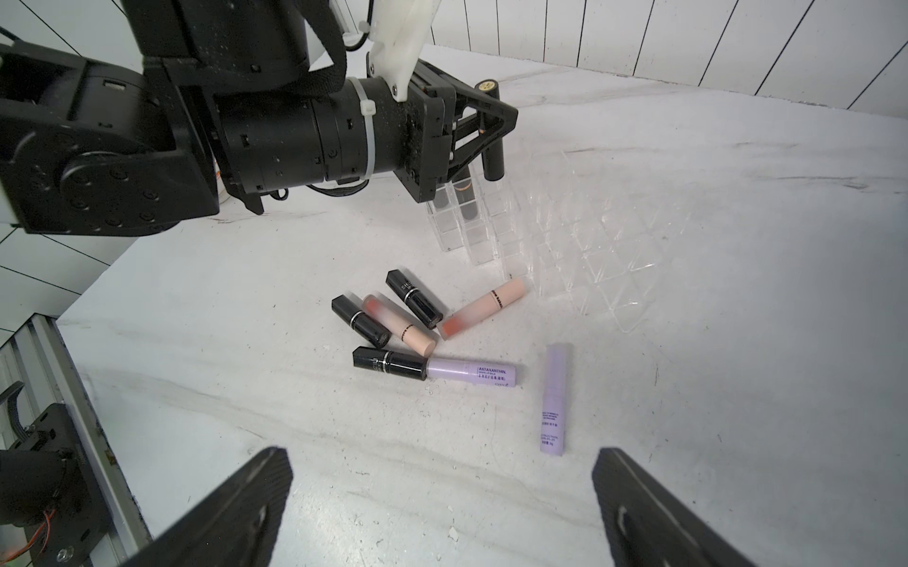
Rotating the picture 90 degrees counterclockwise, which would sit farther right, the black lipstick or the matte lavender tube? the matte lavender tube
Pulling the organizer near column 603, row 256 to centre it in the picture: is the leading edge its right or left side? left
Sliding the camera sideways to centre the organizer near column 603, row 256, which way should it move, left or right? right
If your eyes travel up the frame, which of the matte lavender tube or the black lipstick is the final one they meet? the black lipstick
